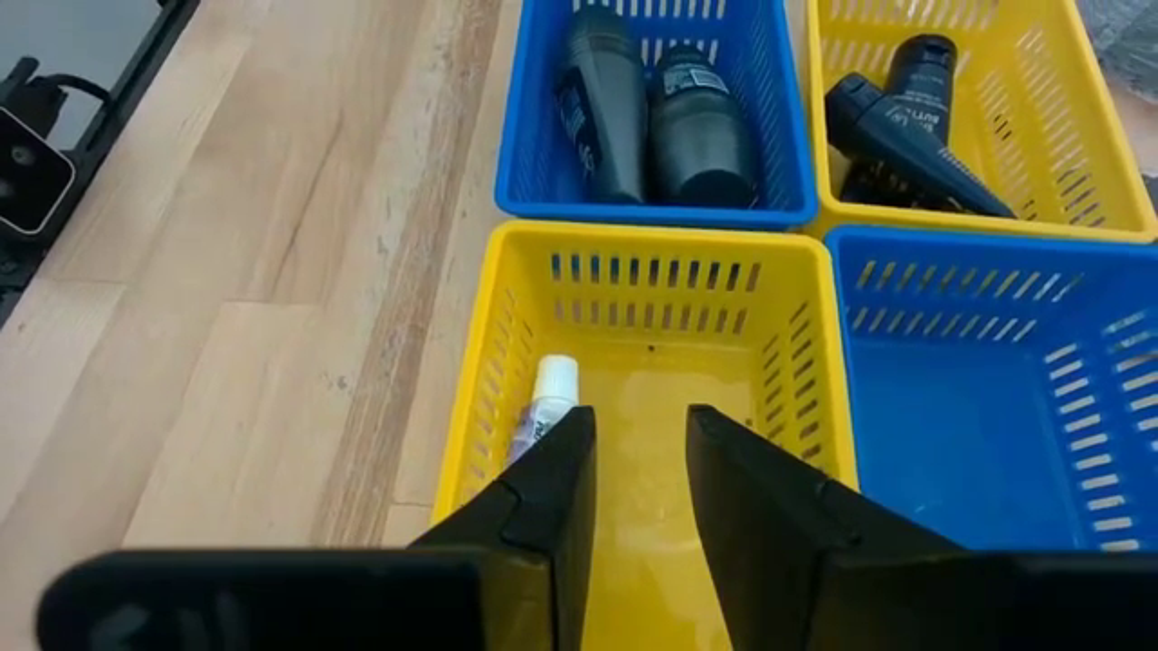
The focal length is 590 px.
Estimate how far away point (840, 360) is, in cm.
17.5
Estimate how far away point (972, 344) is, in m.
0.234
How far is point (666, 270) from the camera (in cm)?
20.7
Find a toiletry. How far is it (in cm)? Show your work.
Position in the image: (601, 91)
Endpoints: (558, 104), (645, 104)
Span in the image = 645 - 558 = 87 px
Real span ≈ 3.9 cm
Distance from the camera = focal length · real span / span in the image = 590 · 3.9 / 87 = 26.4 cm
